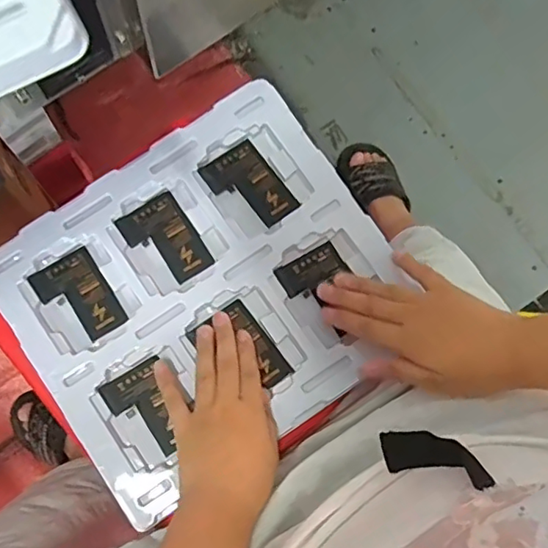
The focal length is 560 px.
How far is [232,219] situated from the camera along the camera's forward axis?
1.679ft

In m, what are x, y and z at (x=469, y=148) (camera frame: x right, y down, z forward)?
(0.358, -0.229, 1.105)

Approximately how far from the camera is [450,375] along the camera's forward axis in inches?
16.75

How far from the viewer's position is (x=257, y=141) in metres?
0.537

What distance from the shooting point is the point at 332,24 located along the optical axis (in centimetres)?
115.3

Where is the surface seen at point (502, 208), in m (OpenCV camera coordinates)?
(0.415, -0.115, 1.084)

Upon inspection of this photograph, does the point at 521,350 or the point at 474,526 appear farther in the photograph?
the point at 521,350

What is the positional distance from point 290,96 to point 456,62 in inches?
12.77

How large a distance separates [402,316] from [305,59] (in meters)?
0.820

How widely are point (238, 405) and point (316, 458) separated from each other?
7.1cm

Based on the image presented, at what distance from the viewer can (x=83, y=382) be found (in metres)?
0.464

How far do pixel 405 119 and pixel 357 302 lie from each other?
0.738 metres

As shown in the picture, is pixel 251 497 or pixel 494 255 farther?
pixel 494 255

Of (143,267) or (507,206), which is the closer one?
(143,267)

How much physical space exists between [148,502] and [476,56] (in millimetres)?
1047

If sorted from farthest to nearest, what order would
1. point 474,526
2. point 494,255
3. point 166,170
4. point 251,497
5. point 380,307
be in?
point 494,255 > point 166,170 > point 380,307 > point 251,497 > point 474,526

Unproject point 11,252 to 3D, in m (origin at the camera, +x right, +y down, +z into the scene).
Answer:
(-0.233, -0.019, 0.485)

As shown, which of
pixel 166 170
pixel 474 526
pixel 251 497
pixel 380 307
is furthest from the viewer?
pixel 166 170

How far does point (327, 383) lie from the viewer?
0.483 metres

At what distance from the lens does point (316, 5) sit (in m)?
1.153

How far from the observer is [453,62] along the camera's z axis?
3.784 feet

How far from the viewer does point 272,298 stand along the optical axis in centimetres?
49.6

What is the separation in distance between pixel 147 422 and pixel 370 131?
0.802 meters
